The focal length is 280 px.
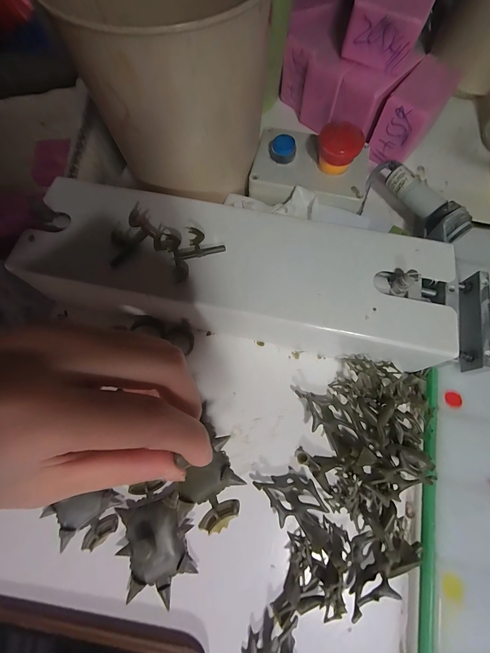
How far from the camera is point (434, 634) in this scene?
0.133m

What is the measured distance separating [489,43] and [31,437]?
1.427ft

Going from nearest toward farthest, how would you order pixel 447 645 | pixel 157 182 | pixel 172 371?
pixel 172 371 < pixel 447 645 < pixel 157 182

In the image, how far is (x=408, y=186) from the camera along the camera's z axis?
0.672 ft

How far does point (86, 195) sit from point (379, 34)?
232mm

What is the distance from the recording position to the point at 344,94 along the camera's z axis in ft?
0.725

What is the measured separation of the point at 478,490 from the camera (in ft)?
0.503

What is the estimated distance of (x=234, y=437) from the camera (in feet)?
0.561

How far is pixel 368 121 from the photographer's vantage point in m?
0.226

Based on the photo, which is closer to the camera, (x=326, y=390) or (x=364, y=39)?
(x=326, y=390)

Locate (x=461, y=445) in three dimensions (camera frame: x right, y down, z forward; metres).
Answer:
(0.128, 0.071, 0.162)

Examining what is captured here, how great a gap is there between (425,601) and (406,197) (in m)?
0.248

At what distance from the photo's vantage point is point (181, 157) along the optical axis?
18.6 centimetres

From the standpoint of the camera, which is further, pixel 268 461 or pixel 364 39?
pixel 364 39

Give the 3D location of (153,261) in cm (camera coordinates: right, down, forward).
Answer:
(-5.3, -3.7, 16.3)

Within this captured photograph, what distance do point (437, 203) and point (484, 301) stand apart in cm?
7.9

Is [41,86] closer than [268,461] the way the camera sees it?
No

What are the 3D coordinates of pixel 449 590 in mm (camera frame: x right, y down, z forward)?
(104, 135, 138)

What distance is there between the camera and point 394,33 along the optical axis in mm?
198

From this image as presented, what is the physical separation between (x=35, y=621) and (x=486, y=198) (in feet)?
1.392

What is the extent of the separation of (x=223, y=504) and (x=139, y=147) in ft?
0.662

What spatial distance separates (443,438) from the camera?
0.539ft

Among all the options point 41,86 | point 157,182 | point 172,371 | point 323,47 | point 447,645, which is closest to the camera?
point 172,371
